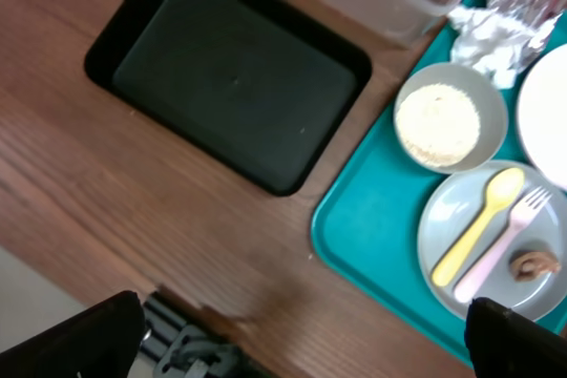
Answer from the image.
With respect to the fingers, the bowl located at 449,74 is located on the right.
The side-to-side move that centers the gripper on the foil wrapper is 0.217 m right.
The small brown food scrap lies ahead of the gripper tips, along the gripper axis, by 0.233 m.
The forward distance from the fingertips along the tool axis to the foil wrapper is 0.339 m.
In the eye-in-hand camera, the up/down gap between the gripper's aim and the black tray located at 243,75 is 0.017 m up.
The lateral move that lines the hand up with the small brown food scrap is 0.255 m right.
